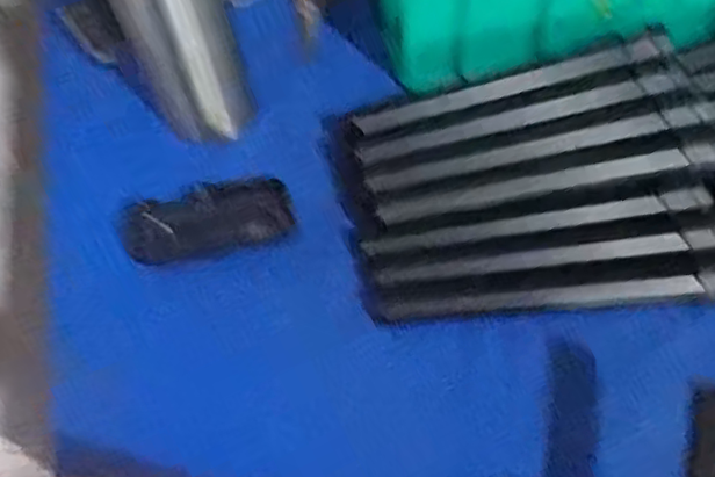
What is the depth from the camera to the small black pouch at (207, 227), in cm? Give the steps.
Edges: (121, 242), (291, 201)
Real size across the view ≈ 12.3 cm
Apparent size = √((291 - 121)² + (242 - 201)²) = 175 px
Focal length ≈ 690 px
Distance = focal length × real size / apparent size = 690 × 12.3 / 175 = 48.5 cm
